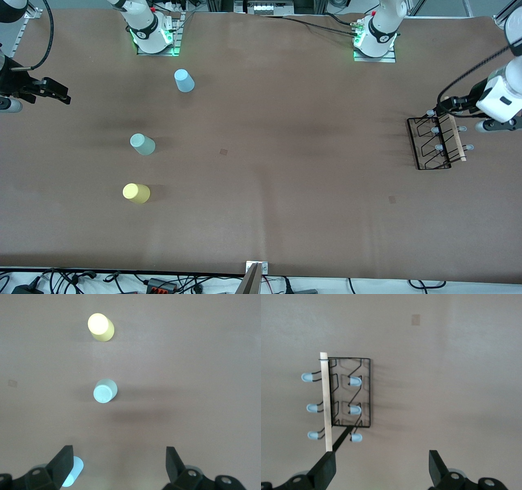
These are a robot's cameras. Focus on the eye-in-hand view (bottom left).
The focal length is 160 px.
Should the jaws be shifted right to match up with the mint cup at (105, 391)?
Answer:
No.
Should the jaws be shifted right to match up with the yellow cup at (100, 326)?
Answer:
No.
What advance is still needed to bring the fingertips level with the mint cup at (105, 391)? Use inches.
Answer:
12 inches.
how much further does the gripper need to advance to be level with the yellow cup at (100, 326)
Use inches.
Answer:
12 inches.
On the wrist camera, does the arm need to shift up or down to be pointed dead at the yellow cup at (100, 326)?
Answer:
Up.
